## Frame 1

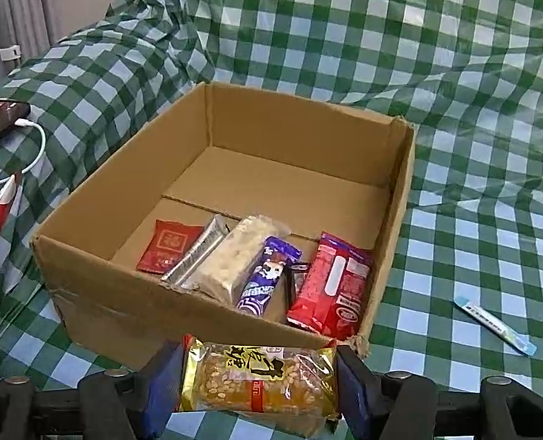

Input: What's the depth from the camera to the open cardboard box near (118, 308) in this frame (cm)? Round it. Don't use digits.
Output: Thirty-four centimetres
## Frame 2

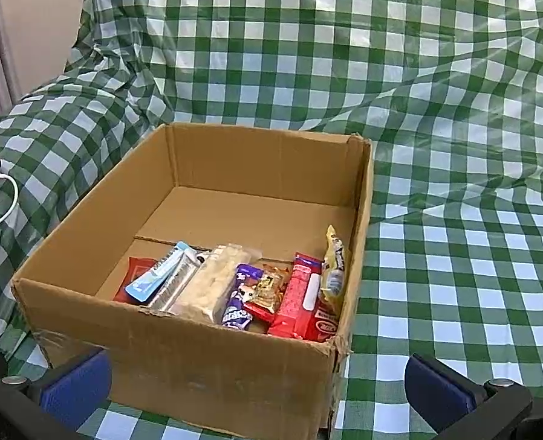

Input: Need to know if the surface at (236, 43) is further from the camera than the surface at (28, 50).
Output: No
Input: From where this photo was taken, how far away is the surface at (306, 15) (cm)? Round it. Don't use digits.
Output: Seventy-one centimetres
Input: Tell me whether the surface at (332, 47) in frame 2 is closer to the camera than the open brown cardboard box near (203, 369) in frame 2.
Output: No
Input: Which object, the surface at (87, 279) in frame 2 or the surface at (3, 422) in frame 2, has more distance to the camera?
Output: The surface at (87, 279) in frame 2
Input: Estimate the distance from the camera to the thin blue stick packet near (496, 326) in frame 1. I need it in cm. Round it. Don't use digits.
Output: Forty-three centimetres
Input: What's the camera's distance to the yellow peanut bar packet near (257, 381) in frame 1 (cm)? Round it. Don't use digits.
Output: Twelve centimetres
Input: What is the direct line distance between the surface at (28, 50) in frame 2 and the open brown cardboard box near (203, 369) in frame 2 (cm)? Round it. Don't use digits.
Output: One hundred six centimetres
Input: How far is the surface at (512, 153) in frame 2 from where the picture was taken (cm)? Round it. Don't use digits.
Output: Sixty-five centimetres
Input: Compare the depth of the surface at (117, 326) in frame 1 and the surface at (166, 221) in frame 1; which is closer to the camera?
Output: The surface at (117, 326) in frame 1
